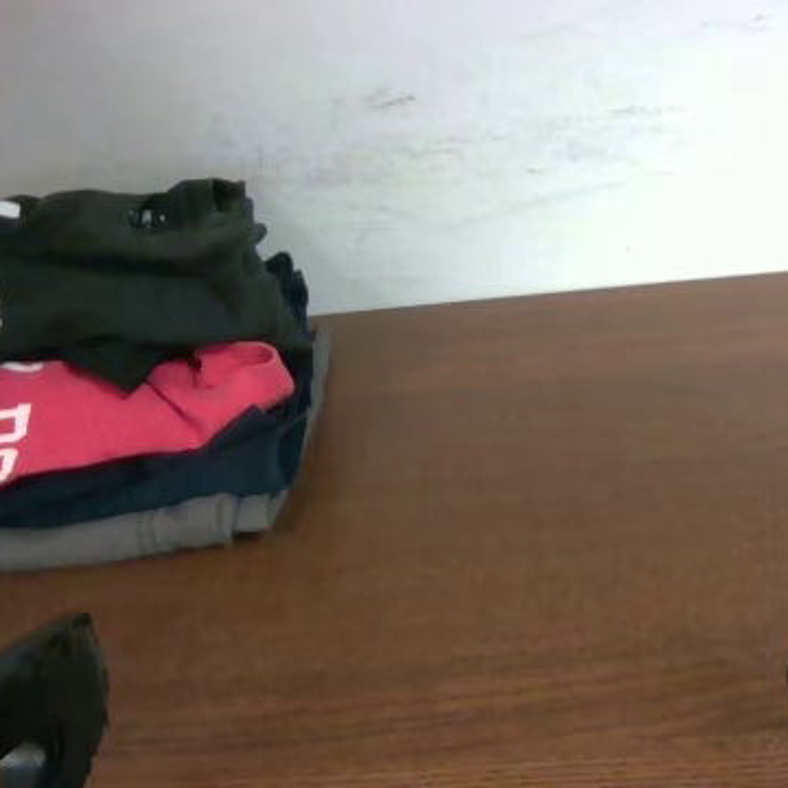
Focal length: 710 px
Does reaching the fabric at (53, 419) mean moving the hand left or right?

Should be left.

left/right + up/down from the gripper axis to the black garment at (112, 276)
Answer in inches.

Move the gripper 7.3 inches left and 1.5 inches down.

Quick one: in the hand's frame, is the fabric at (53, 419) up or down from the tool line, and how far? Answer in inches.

In the end effector's frame, the vertical correction needed to align with the fabric at (53, 419) is 3.8 inches down.

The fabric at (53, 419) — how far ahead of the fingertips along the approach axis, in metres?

Around 0.245 metres to go.

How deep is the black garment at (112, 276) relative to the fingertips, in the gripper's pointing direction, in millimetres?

The black garment at (112, 276) is 301 millimetres ahead.

